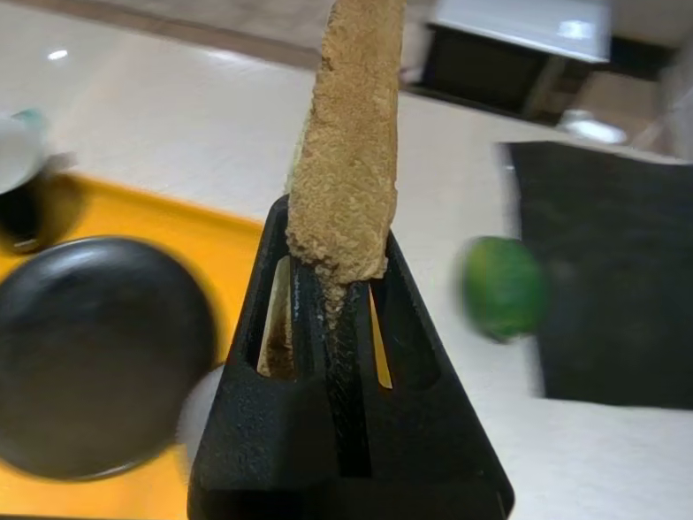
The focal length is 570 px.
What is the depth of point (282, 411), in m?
0.079
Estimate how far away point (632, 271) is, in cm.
51.7
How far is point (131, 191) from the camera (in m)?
0.538
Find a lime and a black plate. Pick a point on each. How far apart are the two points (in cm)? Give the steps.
Lime: pixel (502, 276), depth ≈ 44.7 cm
Black plate: pixel (90, 338), depth ≈ 45.8 cm
Difference across the image ≈ 33.1 cm
Depth difference = 45.8 - 44.7 = 1.1 cm
Total distance = sqrt(difference across the image^2 + depth difference^2) = sqrt(33.1^2 + 1.1^2) = 33.1 cm
